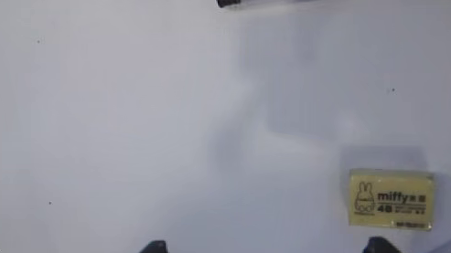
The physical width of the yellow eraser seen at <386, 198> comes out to 0.02 m.
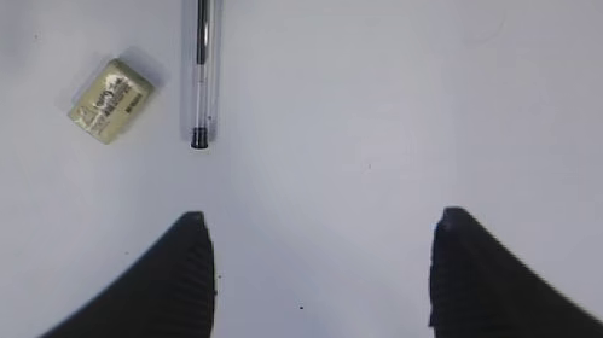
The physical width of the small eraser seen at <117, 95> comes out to 0.02 m.
